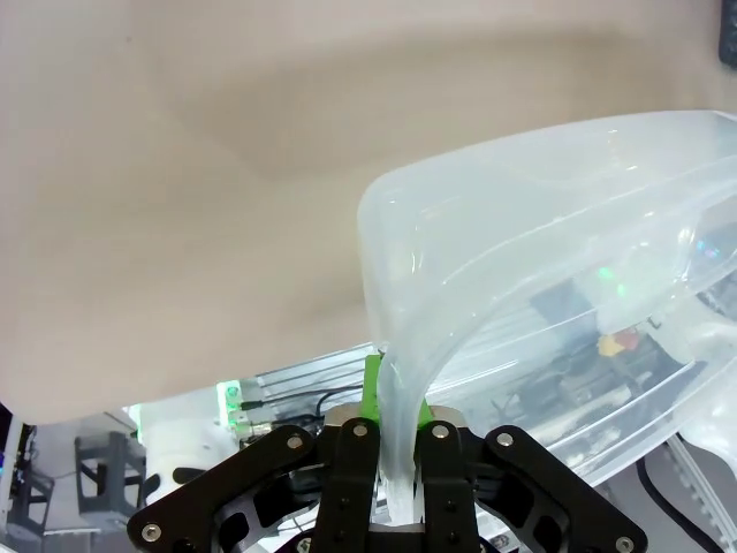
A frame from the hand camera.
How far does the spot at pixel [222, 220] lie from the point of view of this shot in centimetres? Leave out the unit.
30.6
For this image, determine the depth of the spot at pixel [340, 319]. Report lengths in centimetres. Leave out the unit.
41.0
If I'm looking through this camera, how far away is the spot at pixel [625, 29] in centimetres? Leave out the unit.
28.3
